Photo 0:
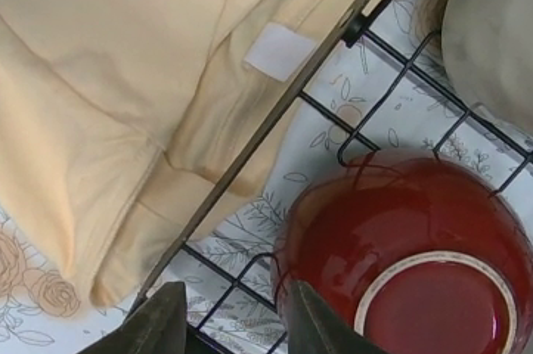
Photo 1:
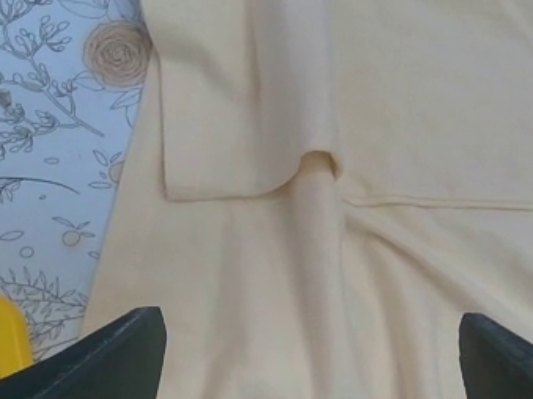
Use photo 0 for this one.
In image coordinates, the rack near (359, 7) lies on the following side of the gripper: right.
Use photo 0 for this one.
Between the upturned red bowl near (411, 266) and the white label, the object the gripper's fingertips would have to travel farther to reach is the white label.
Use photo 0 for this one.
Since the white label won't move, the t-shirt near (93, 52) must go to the right in the image to meet it.
